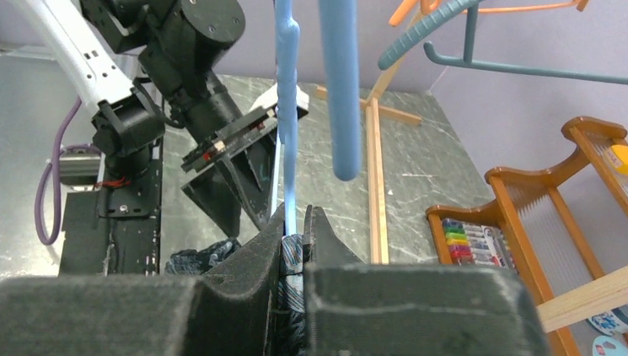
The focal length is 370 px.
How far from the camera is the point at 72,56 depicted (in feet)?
1.498

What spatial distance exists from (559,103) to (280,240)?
794 mm

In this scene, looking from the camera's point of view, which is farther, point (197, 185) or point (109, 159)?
point (109, 159)

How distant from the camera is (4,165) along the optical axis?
546 mm

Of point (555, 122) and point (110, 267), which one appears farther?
point (555, 122)

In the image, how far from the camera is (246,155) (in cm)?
34.1

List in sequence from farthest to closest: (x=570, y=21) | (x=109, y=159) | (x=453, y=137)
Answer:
1. (x=453, y=137)
2. (x=570, y=21)
3. (x=109, y=159)

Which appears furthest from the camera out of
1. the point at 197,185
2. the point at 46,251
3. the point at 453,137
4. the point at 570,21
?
the point at 453,137

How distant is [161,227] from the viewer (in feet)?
1.859

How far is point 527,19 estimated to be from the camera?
0.770m

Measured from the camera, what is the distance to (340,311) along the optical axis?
3.2 cm

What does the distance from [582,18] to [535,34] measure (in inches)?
3.70

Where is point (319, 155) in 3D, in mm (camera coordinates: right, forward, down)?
(11, 755, -47)

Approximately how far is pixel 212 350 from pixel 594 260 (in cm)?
71.4

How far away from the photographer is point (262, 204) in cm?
35.4

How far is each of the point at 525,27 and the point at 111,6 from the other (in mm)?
802

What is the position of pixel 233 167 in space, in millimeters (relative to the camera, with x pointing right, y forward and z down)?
(-74, 338, -10)

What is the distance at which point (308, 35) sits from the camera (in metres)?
0.812

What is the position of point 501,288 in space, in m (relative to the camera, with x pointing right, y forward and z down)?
(0.017, 0.033, 0.010)

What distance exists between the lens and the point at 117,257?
51.8 centimetres

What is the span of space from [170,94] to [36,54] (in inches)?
20.96

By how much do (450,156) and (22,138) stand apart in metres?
0.853

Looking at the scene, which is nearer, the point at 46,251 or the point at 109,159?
the point at 46,251
